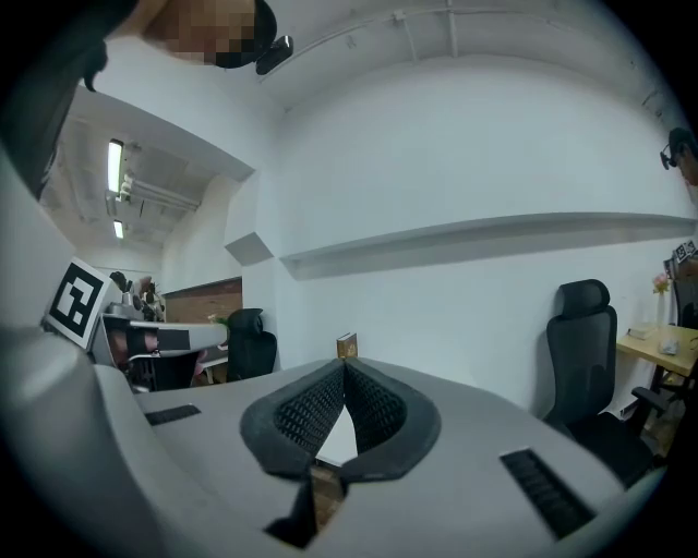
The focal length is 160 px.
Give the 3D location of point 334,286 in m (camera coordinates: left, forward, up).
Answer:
(0.093, 1.014, -0.061)

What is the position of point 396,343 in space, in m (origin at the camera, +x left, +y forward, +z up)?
(-0.255, 0.836, -0.366)

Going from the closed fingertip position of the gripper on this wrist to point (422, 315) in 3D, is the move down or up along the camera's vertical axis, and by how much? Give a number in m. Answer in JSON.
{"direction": "down", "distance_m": 0.149}

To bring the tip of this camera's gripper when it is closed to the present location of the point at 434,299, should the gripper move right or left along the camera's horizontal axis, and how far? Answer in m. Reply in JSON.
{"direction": "right", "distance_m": 0.439}

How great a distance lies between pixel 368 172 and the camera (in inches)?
31.62

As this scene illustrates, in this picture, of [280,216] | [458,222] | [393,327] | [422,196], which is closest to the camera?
[458,222]

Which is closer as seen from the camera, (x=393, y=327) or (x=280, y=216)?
(x=393, y=327)

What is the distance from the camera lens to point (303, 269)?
112.0 cm

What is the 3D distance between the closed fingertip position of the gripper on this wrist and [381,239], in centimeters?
77.0

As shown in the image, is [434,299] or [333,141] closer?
[434,299]

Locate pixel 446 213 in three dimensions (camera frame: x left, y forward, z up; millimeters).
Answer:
(-428, 637, 279)

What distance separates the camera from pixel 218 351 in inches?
45.71

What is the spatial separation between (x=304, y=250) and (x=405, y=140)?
2.778 feet

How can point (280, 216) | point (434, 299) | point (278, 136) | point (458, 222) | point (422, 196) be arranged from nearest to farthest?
point (458, 222) < point (422, 196) < point (434, 299) < point (280, 216) < point (278, 136)

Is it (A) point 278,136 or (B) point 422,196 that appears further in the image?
(A) point 278,136

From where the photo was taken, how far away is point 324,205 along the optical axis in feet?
2.95

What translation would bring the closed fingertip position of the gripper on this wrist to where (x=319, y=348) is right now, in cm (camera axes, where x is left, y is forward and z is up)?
(19.3, 92.1, -42.3)

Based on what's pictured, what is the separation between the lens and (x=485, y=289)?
2.205ft

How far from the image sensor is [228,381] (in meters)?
0.85

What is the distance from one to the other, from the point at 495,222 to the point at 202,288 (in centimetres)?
303.2

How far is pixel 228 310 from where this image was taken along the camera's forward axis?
1.52 metres

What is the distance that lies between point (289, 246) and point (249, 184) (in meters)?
0.57

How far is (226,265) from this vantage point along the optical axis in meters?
1.36

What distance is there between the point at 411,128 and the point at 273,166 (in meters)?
0.98

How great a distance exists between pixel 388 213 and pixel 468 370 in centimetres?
89.1

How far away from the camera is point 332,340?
99.4 cm

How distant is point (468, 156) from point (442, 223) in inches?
15.96
